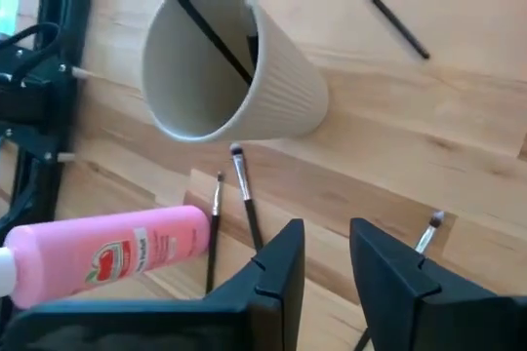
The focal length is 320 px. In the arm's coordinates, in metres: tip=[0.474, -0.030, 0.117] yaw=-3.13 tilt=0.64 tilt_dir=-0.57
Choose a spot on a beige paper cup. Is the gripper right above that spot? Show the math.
Beige paper cup: at (208, 108)
Spot straight below the gripper: (413, 199)
Offset right in the picture ≈ -0.105 m
Offset up in the picture ≈ 0.058 m
Picture right, in the arm's axes = (cos(yaw), sin(yaw)) = (cos(-3.13), sin(-3.13)) = (-1.000, -0.012)
Picture up, in the arm's axes = (-sin(yaw), cos(yaw)) = (0.012, -1.000)
Move = offset right × picture right + offset up × picture up = -0.105 × (-1.000, -0.012) + 0.058 × (0.012, -1.000) = (0.106, -0.057) m
New position = tip + move = (0.474, -0.030) + (0.106, -0.057) = (0.580, -0.087) m
Length of the move = √(0.106² + (-0.057)²) = 0.120 m
Lined up (within 0.02 m)? 0.120 ≥ 0.02, so no
